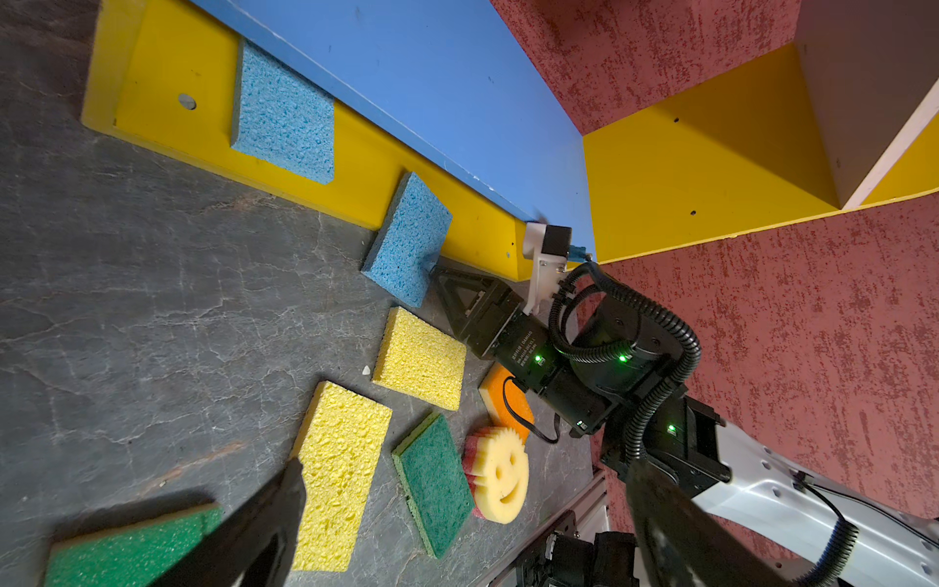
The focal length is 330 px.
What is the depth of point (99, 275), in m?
0.192
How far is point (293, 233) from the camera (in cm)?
28.6
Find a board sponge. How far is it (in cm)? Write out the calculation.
Position in the image: (422, 357)
Opposite edges: (411, 395), (435, 328)
Size in pixels = sqrt((435 - 411)^2 + (395 - 328)^2) = 71 px
Actual size: about 7.5 cm
Depth = focal length * actual size / size in pixels = 330 * 7.5 / 71 = 34.9 cm
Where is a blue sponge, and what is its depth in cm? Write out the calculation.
Position in the image: (409, 241)
Opposite edges: (389, 291), (432, 193)
Size in pixels = sqrt((432 - 389)^2 + (291 - 193)^2) = 107 px
Actual size: about 12.5 cm
Depth = focal length * actual size / size in pixels = 330 * 12.5 / 107 = 38.6 cm
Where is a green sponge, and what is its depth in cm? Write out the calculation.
Position in the image: (428, 465)
Opposite edges: (416, 428), (453, 539)
Size in pixels = sqrt((453 - 416)^2 + (539 - 428)^2) = 117 px
Actual size: about 12.1 cm
Depth = focal length * actual size / size in pixels = 330 * 12.1 / 117 = 34.1 cm
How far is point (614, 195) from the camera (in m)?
0.491
